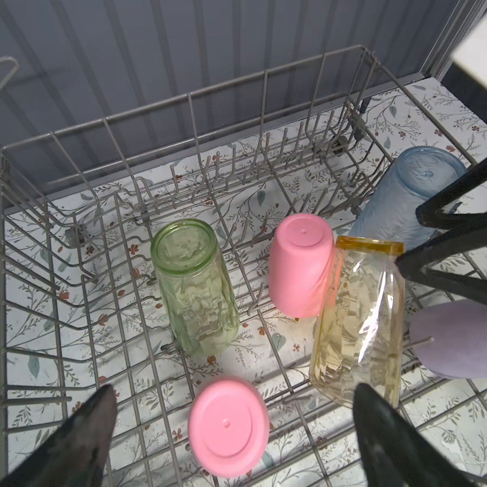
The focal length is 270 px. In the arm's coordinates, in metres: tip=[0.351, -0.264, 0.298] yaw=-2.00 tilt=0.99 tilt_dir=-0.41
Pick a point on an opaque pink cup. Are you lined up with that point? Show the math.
Opaque pink cup: pixel (228, 425)
Going straight down, the gripper lands at: (237, 407)
Error right in the picture ≈ -0.007 m
Error up in the picture ≈ -0.011 m
Picture right, in the arm's axes = (cos(yaw), sin(yaw)) = (cos(-2.00), sin(-2.00)) = (-0.416, -0.909)
Picture up, in the arm's axes = (-sin(yaw), cos(yaw)) = (0.909, -0.416)
Move = error right × picture right + error up × picture up = -0.007 × (-0.416, -0.909) + (-0.011) × (0.909, -0.416) = (-0.007, 0.011) m
Target = tip + move = (0.351, -0.264) + (-0.007, 0.011) = (0.344, -0.253) m
Length of the move = √((-0.007)² + 0.011²) = 0.013 m
Lined up (within 0.02 m)? 0.013 < 0.02, so yes
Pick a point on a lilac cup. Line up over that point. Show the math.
Lilac cup: pixel (476, 341)
Going straight down, the gripper lands at: (237, 407)
Error right in the picture ≈ 0.218 m
Error up in the picture ≈ 0.047 m
Picture right, in the arm's axes = (cos(yaw), sin(yaw)) = (cos(-2.00), sin(-2.00)) = (-0.416, -0.909)
Picture up, in the arm's axes = (-sin(yaw), cos(yaw)) = (0.909, -0.416)
Move = error right × picture right + error up × picture up = 0.218 × (-0.416, -0.909) + 0.047 × (0.909, -0.416) = (-0.048, -0.218) m
Target = tip + move = (0.351, -0.264) + (-0.048, -0.218) = (0.303, -0.482) m
Length of the move = √((-0.048)² + (-0.218)²) = 0.223 m
Lined up to begin with (within 0.02 m)? 0.223 ≥ 0.02, so no
